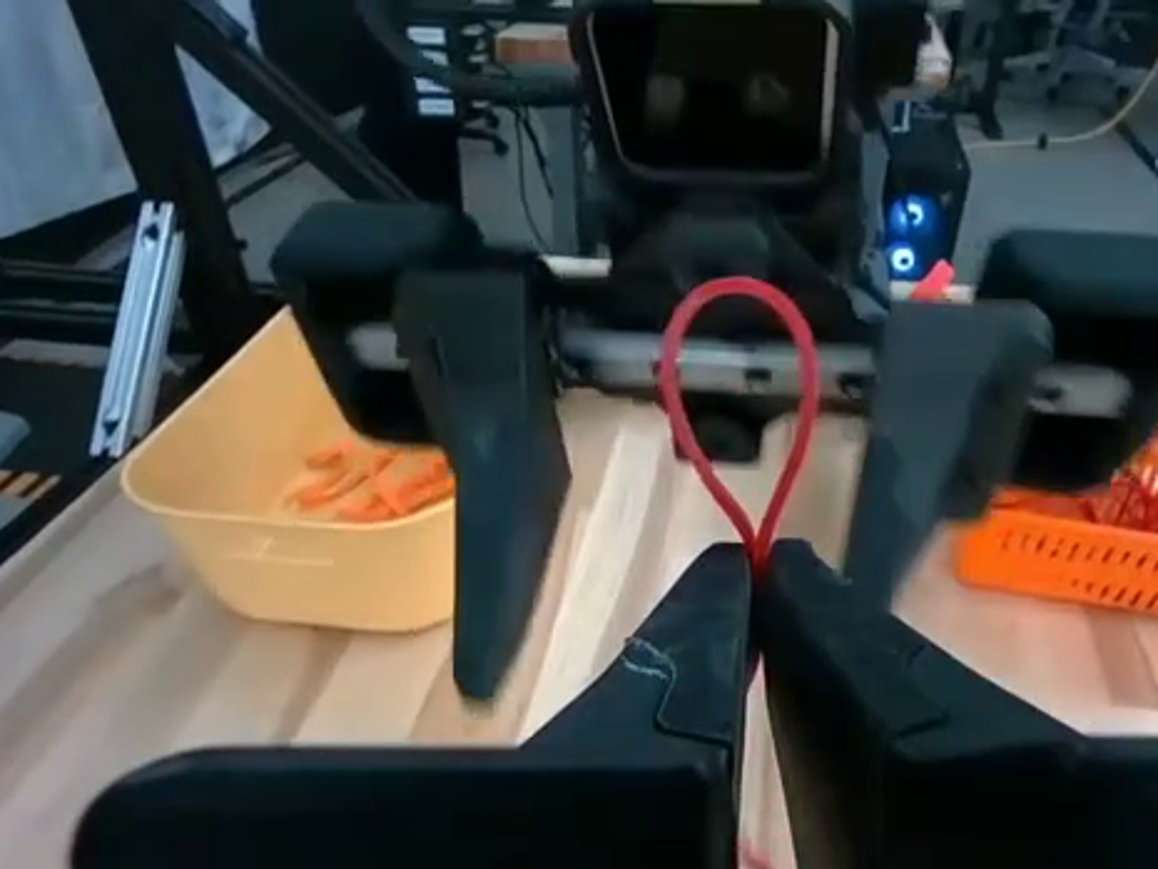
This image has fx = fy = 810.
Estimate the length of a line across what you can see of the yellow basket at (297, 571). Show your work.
Physical span ≈ 14.6 cm
Opposite edges: (197, 391), (407, 631)
Span in pixels = √((407 - 197)² + (631 - 391)²) = 319 px
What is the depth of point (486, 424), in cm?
14.8
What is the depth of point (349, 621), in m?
0.348
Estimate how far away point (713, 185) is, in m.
0.168
